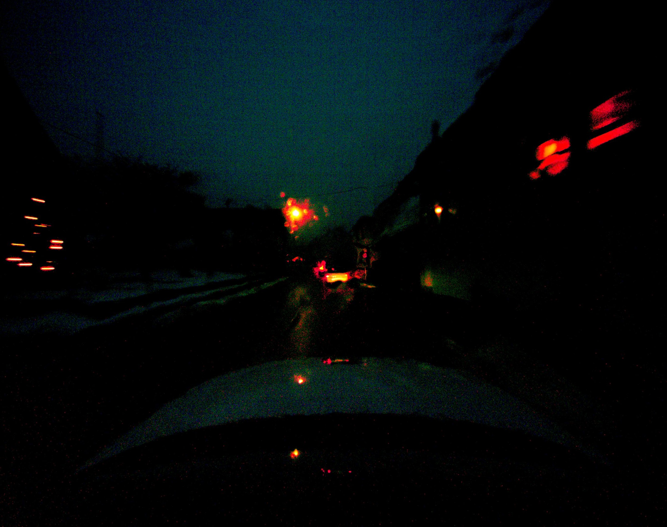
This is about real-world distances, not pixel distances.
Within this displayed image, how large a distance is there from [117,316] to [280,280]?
52.0 feet

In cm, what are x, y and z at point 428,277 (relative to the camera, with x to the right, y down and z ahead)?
(500, 86, 1384)

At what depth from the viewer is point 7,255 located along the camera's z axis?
11.3 m

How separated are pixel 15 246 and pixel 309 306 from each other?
38.8 ft

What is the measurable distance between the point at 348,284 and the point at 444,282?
684 centimetres

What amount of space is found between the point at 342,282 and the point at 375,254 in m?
7.75

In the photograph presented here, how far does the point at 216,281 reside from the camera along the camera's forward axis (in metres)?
14.5

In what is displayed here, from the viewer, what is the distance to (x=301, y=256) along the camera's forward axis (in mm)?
73961

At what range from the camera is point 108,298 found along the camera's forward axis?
7421mm

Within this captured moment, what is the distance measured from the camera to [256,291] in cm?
1447

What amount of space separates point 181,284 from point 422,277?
12.7 meters

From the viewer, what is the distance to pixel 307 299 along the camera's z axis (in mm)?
10781

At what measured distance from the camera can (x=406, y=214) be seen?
2091 cm

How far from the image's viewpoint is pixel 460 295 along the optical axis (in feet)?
35.7

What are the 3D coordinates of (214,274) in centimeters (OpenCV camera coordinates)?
(-1045, 109, 2118)

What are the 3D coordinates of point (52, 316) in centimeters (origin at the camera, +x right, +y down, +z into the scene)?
(-751, 142, 657)

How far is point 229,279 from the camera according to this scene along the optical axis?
15.6 meters
